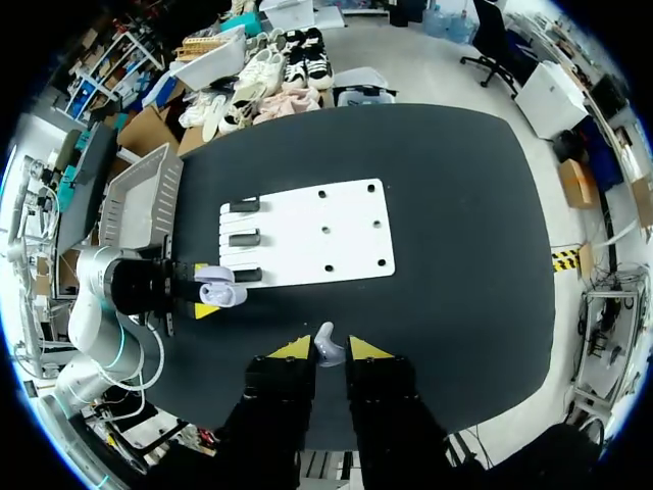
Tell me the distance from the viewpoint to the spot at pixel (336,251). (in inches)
Maybe 13.1 inches.
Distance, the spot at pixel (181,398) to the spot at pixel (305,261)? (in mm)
Roughly 487 millimeters in a straight line.
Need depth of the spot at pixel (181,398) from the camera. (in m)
Somewhere near 0.354 meters.
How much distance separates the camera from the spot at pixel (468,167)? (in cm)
It's roughly 32.7 centimeters from the lens.
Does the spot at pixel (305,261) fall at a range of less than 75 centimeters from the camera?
yes
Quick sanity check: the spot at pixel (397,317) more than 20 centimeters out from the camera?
yes
